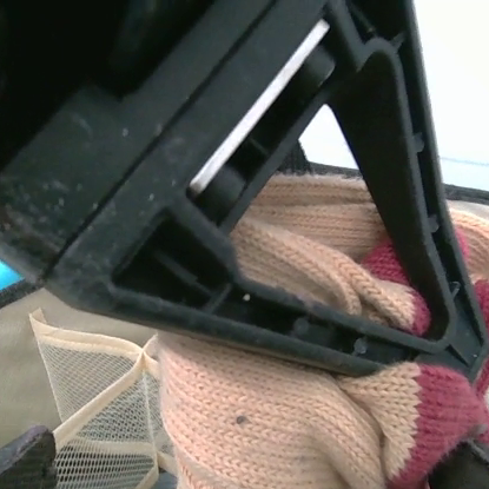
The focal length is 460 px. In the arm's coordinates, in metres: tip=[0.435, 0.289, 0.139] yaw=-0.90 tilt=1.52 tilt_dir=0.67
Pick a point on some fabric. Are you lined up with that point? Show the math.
Fabric: pixel (292, 436)
Spot straight below the gripper: (243, 451)
Gap right in the picture ~ 0.008 m
Gap up in the picture ~ -0.016 m (measured parallel to the ground, though from here the point appears above the landing spot)
Picture right, in the arm's axes = (cos(yaw), sin(yaw)) = (cos(-0.90), sin(-0.90)) = (0.622, -0.783)
Picture up, in the arm's axes = (-sin(yaw), cos(yaw)) = (0.783, 0.622)
Move = gap right * picture right + gap up * picture up = 0.008 * (0.622, -0.783) + (-0.016) * (0.783, 0.622) = (-0.008, -0.016) m
New position = tip + move = (0.435, 0.289) + (-0.008, -0.016) = (0.427, 0.273) m
Distance to move = sqrt((-0.008)**2 + (-0.016)**2) = 0.018 m
Lined up (within 0.02 m)? 0.018 < 0.02, so yes
